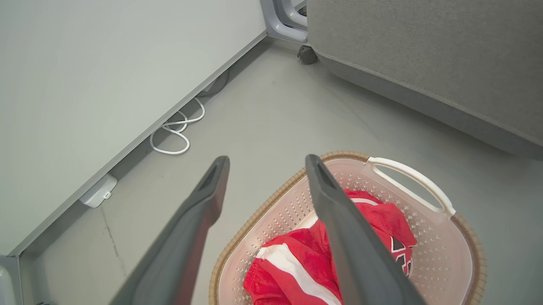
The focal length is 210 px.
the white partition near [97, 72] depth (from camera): 41.1 cm
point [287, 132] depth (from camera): 54.1 cm
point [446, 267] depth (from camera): 24.2 cm
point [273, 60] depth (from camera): 70.8 cm
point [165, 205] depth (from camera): 50.7 cm
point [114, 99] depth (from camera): 45.8 cm
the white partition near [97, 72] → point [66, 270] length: 48.5 cm
